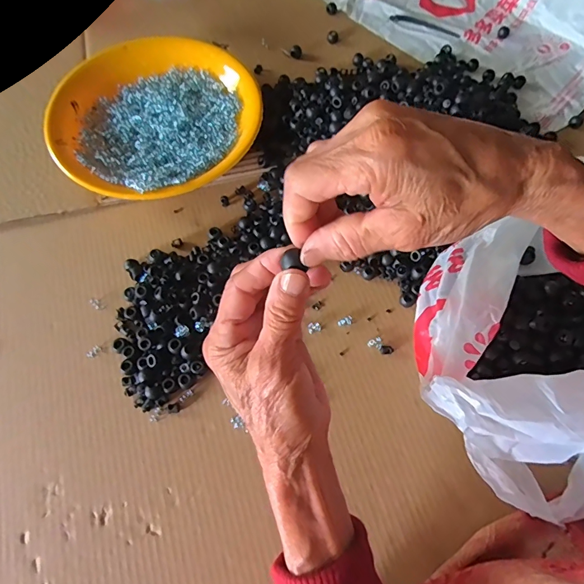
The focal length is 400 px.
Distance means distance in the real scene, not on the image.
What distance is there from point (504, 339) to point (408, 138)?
0.254 meters

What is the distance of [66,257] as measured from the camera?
1.430ft

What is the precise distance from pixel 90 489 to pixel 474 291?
37.1 centimetres

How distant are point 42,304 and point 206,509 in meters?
0.264

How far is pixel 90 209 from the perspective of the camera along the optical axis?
45.8 cm

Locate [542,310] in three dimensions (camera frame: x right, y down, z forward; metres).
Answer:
(0.218, 0.016, 0.347)

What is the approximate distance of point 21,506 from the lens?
341 millimetres

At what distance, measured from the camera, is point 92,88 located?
19.45 inches

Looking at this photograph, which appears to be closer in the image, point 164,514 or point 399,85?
point 164,514

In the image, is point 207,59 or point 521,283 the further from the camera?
point 207,59

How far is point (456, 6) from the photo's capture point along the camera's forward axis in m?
0.600

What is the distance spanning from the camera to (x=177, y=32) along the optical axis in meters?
0.584

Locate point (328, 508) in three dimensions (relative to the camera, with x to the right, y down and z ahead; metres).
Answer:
(0.022, 0.130, 0.239)

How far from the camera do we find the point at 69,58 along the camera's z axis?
559mm

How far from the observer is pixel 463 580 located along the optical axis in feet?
0.942

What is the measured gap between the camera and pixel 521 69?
55.2cm

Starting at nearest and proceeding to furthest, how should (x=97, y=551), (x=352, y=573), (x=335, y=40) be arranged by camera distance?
(x=352, y=573)
(x=97, y=551)
(x=335, y=40)

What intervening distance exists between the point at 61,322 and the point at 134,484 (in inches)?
6.99

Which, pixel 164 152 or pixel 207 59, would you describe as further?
pixel 207 59

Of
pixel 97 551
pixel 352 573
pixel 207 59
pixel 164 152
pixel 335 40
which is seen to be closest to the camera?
pixel 352 573

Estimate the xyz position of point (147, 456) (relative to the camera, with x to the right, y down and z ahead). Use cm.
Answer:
(-13.1, 14.9, 36.1)

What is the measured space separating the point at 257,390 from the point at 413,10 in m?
0.637

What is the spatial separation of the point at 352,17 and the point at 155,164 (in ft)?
1.248
